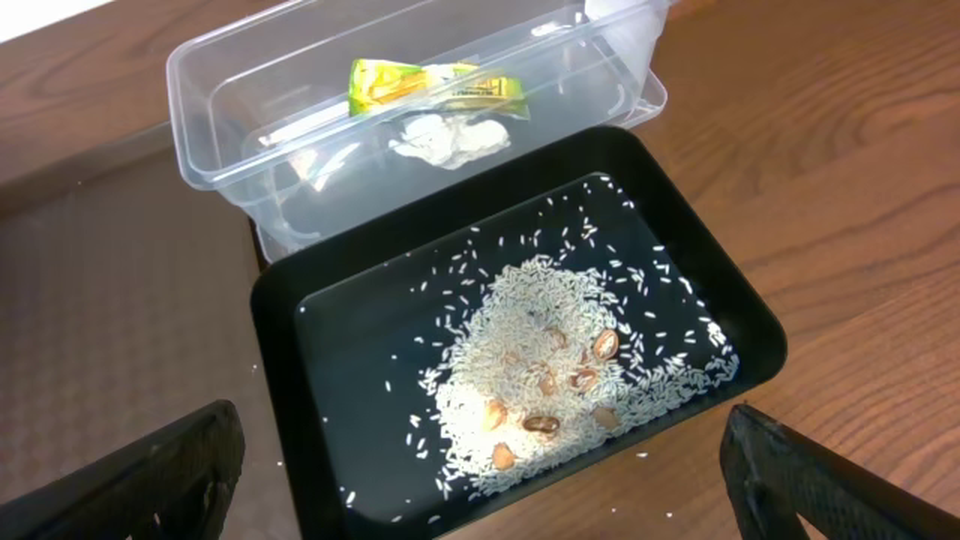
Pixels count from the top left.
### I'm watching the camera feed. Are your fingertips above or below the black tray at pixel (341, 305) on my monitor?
The fingertips appear below the black tray at pixel (341, 305) in the picture.

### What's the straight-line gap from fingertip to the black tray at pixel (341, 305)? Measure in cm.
The black tray lies roughly 25.2cm from the fingertips.

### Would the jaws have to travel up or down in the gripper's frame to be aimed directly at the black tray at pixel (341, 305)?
Go down.

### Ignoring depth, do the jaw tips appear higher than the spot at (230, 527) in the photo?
Yes.

